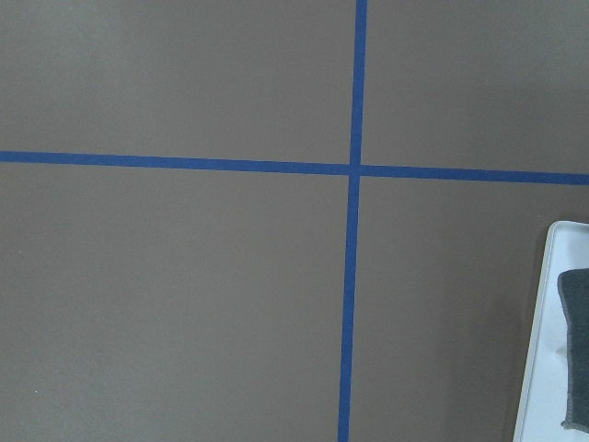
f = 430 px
Operator: Does the spot at (581, 376) lie beyond 0.2 metres of the camera?
Robot: yes
Operator: How far do you reckon the spot at (136, 318) is from the spot at (453, 328) in m?
Robot: 0.291
Operator: What's the range from the camera to the spot at (174, 61) in m?
Robot: 0.393
Operator: Is the spot at (136, 318) more distant from the camera than 0.9 metres?
Robot: no
